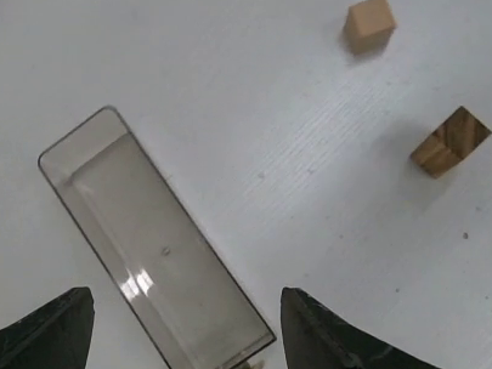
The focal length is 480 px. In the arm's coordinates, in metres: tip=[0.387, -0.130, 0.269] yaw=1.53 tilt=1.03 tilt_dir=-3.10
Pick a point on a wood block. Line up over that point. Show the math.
Wood block: pixel (458, 136)
Where the gripper would land: (239, 304)
Error right in the image ≈ 0.162 m
Error up in the image ≈ 0.116 m
Image right, in the arm's axes = (cos(yaw), sin(yaw)) = (cos(1.53), sin(1.53)) = (0.041, 0.999)
Image up, in the arm's axes = (-sin(yaw), cos(yaw)) = (-0.999, 0.041)
Move = error right × image right + error up × image up = 0.162 × (0.041, 0.999) + 0.116 × (-0.999, 0.041) = (-0.109, 0.167) m
Goal = tip + move = (0.387, -0.130) + (-0.109, 0.167) = (0.278, 0.037) m
Distance to move = √((-0.109)² + 0.167²) = 0.199 m
Already lined up (within 0.02 m)? 0.199 ≥ 0.02, so no
